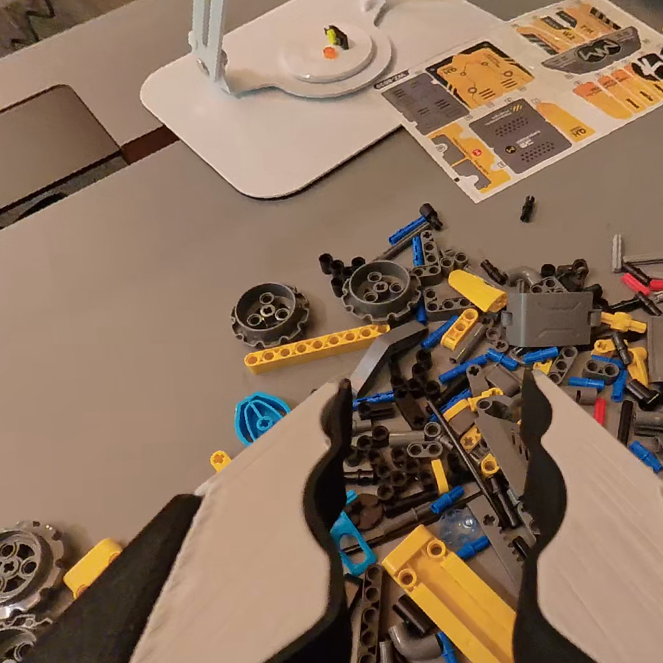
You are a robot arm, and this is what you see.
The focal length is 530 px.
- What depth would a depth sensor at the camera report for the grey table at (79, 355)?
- 30.6 centimetres
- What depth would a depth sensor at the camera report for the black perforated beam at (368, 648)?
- 17.7 centimetres
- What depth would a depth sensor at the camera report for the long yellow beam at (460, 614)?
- 17.8 centimetres
